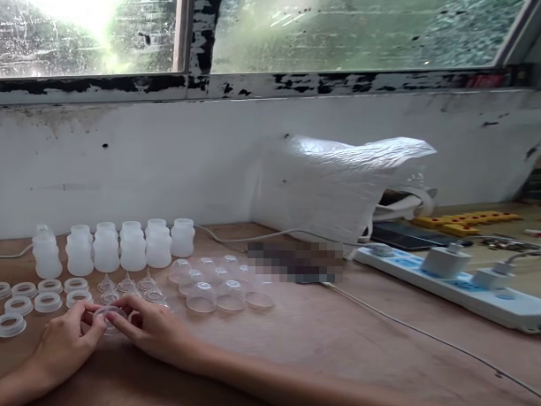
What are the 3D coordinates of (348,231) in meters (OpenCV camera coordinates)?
(0.132, 0.076, 0.719)

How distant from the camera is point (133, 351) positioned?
0.992 feet

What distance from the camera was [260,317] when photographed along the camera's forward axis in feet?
1.502

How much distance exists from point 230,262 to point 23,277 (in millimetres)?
385

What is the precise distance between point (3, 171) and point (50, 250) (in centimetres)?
31.5

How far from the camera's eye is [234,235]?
784 mm

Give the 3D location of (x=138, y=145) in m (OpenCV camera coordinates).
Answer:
(-0.270, -0.189, 0.649)

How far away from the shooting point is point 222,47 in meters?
4.291

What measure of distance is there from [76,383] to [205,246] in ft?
1.548

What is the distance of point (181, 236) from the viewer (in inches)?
23.17

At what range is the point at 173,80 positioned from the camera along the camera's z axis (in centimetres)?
67.8

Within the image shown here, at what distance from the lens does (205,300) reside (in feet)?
1.484

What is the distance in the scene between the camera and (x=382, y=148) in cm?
71.4

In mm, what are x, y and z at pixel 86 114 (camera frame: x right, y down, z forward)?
(-353, -271, 548)

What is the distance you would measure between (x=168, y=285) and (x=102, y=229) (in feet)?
0.608

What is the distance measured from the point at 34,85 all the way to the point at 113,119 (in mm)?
197

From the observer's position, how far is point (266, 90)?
88.2cm
